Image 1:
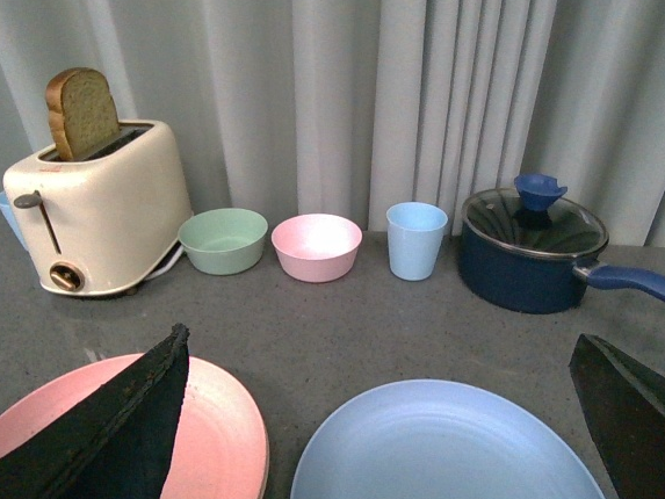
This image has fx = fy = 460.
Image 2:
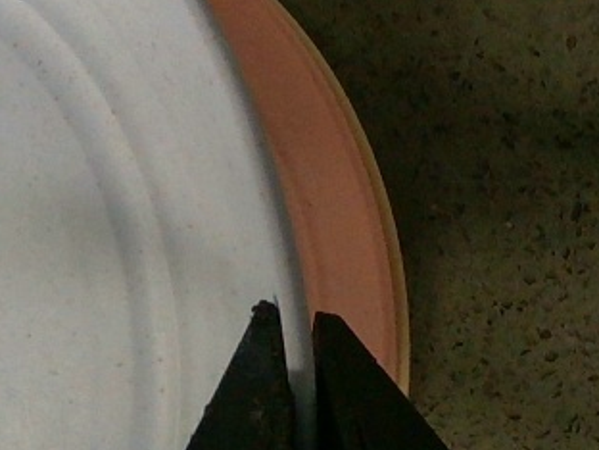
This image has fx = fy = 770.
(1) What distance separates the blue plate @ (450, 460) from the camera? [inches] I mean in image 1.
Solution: 14.9 in
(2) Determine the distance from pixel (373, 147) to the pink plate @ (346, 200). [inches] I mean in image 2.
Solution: 1.0 in
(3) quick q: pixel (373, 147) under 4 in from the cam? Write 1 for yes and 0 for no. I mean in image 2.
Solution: 0
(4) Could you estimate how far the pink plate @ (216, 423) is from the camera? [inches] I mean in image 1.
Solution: 15.7 in
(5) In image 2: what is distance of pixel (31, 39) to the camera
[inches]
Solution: 5.1 in
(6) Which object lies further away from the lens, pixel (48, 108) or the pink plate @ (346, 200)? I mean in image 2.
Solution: the pink plate @ (346, 200)
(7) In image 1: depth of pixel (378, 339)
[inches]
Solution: 20.0 in
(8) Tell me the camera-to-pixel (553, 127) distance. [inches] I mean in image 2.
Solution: 7.0 in
